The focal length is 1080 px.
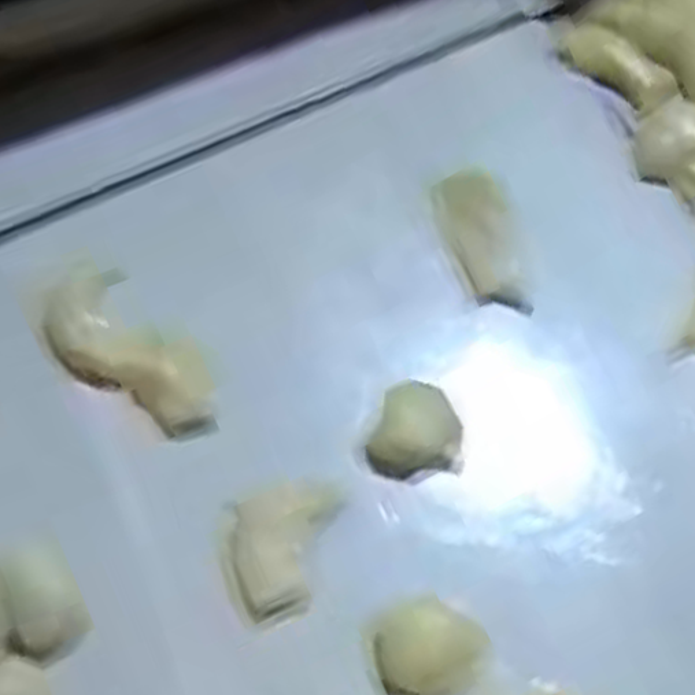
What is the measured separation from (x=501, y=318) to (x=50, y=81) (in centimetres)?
25.5

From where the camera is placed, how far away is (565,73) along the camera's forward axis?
1.796ft

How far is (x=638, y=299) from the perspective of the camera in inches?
19.54

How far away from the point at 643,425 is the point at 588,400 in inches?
1.05

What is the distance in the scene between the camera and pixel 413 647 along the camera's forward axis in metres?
0.422

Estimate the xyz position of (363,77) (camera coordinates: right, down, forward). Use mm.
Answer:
(9, -140, 564)

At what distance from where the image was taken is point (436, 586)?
0.438 metres

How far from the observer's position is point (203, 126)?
1.788 ft

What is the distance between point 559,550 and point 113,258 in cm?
24.3

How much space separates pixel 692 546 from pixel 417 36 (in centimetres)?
29.6

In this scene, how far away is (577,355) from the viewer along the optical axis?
48.7 cm

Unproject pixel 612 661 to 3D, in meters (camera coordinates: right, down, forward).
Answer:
(0.108, 0.128, 0.430)

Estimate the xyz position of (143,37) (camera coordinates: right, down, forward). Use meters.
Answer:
(-0.101, -0.155, 0.554)

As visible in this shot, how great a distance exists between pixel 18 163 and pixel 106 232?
0.170 ft

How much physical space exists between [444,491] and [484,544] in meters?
0.028

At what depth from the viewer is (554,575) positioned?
446 millimetres

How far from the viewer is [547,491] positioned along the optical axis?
462 millimetres

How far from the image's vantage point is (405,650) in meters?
0.423
